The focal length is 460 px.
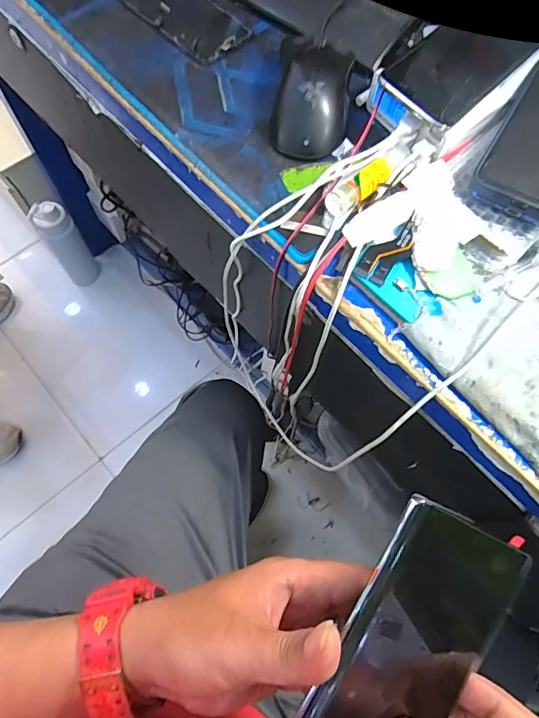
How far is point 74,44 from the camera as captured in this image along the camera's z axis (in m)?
0.45

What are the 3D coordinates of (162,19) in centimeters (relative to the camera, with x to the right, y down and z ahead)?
(-10.3, -32.6, 44.2)

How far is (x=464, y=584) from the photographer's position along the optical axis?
0.712 feet

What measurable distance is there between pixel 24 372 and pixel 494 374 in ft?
3.76

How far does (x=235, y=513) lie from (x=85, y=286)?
0.92m

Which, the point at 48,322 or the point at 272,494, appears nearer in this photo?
the point at 272,494

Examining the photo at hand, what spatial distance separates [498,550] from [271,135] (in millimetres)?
355

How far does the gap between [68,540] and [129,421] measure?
25.04 inches

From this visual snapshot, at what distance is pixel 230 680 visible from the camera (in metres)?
0.21

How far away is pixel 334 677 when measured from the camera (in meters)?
0.20

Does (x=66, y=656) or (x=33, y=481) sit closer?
(x=66, y=656)

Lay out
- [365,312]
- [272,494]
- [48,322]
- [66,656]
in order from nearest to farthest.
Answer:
[66,656]
[365,312]
[272,494]
[48,322]

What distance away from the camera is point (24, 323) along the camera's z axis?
121.4 cm

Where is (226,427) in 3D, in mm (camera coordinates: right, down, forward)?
(-53, 83, 564)

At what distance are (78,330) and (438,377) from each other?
1079mm

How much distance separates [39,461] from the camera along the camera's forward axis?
3.550 ft

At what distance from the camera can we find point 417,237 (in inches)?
14.00

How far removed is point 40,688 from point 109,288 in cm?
111.3

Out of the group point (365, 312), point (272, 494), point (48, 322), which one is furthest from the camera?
point (48, 322)

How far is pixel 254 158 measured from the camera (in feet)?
1.30

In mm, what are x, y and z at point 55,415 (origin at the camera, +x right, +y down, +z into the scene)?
(-525, 139, 1132)

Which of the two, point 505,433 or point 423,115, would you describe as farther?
point 423,115

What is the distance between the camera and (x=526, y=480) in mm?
314
